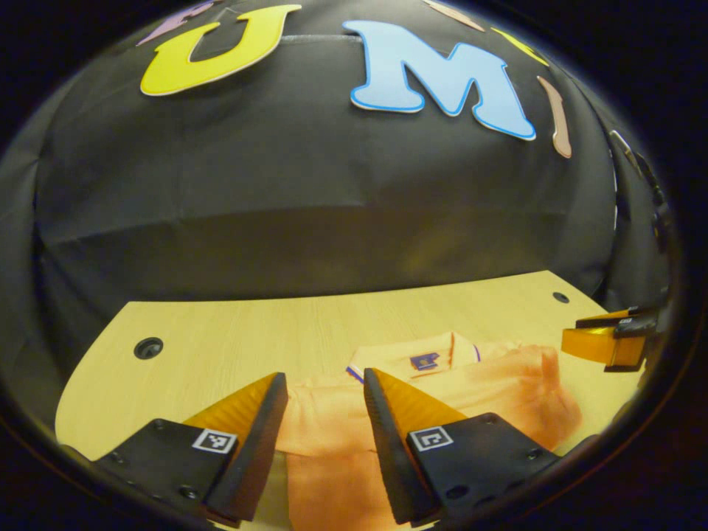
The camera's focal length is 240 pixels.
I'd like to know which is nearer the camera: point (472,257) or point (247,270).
Point (247,270)
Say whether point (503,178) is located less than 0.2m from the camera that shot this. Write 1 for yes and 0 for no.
0
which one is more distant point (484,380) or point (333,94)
Point (333,94)
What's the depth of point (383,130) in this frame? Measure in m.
0.324m
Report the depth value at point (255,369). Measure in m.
0.252m
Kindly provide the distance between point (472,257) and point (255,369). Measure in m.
0.460m
